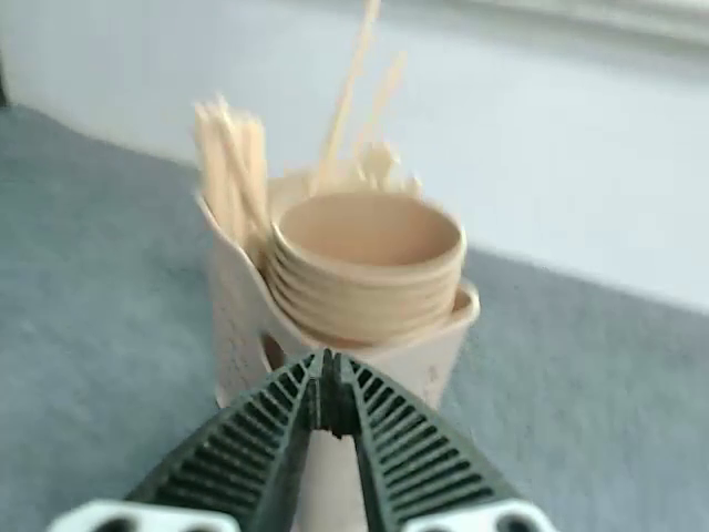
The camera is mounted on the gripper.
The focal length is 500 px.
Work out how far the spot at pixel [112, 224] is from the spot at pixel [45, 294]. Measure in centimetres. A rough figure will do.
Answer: 11
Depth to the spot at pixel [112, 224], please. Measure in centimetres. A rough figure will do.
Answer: 48
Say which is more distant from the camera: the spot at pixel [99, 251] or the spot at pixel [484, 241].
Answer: spot at pixel [484, 241]
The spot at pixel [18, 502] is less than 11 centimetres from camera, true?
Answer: no
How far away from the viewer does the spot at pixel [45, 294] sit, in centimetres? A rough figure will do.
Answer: 39
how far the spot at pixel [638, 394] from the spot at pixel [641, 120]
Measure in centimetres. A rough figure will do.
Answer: 23
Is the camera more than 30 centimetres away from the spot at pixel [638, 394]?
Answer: yes
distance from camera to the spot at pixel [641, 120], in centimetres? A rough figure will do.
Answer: 43
